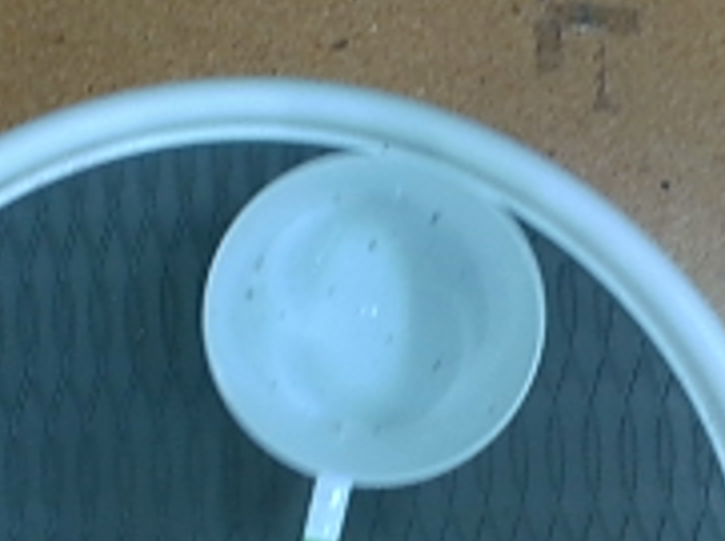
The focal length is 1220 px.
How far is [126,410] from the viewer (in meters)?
0.340

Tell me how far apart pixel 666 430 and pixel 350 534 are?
9.2 centimetres

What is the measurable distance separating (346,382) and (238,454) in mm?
39

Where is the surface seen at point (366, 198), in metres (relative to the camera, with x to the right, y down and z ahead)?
(0.001, -0.019, 0.321)

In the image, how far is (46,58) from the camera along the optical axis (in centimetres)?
52.1

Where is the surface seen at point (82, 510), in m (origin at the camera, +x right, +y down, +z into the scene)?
(-0.078, 0.067, 0.337)

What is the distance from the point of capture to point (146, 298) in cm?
34.1

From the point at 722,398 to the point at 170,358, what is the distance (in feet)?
0.498

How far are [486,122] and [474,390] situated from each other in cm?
24.5

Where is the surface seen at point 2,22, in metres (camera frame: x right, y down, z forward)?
(-0.153, -0.105, 0.522)

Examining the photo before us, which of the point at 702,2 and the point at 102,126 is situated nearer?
the point at 102,126

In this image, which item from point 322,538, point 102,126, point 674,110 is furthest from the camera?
point 674,110

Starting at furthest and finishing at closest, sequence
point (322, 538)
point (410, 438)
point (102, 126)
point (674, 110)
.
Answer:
1. point (674, 110)
2. point (102, 126)
3. point (410, 438)
4. point (322, 538)

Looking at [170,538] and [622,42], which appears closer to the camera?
[170,538]

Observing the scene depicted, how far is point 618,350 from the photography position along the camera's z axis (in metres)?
0.341

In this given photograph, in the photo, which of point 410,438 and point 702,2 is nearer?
point 410,438

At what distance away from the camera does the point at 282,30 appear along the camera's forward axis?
0.525 m

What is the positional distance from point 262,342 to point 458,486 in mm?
69

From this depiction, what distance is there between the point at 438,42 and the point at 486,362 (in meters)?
0.257

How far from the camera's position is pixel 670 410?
34.1 centimetres

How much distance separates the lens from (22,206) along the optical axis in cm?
33.9

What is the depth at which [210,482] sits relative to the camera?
13.34 inches

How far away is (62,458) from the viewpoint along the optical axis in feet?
1.108
